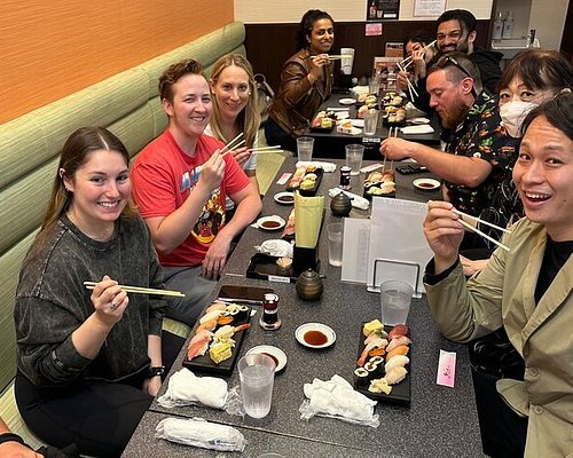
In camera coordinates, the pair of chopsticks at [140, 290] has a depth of 161.4 cm.
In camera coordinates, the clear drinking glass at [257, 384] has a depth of 141.3 cm.
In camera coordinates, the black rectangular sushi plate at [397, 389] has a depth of 146.0 cm.
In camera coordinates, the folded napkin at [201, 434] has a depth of 137.3 cm.
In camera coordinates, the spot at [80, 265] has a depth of 163.5 cm.
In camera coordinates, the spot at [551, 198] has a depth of 149.7 cm.
